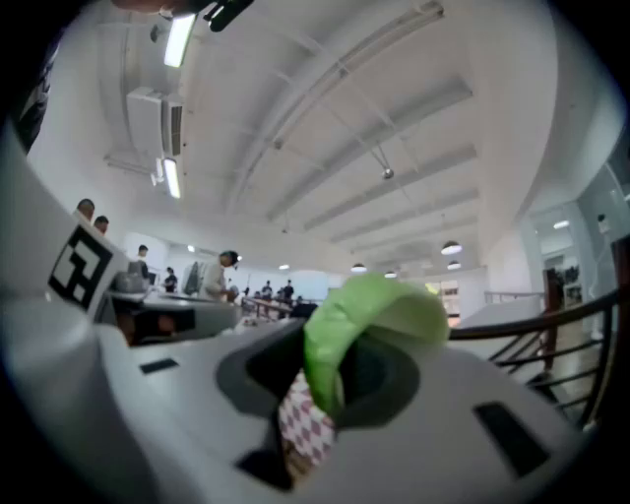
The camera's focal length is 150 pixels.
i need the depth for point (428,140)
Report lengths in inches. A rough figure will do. It's 74 inches away.
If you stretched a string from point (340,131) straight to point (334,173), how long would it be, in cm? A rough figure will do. That's roughly 80 centimetres.
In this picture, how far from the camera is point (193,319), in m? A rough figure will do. 0.10 metres.
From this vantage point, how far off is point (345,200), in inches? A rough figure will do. Point (345,200) sits about 156 inches away.
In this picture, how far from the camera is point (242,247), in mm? About 4234 millimetres from the camera.
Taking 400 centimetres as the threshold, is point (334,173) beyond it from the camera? nope
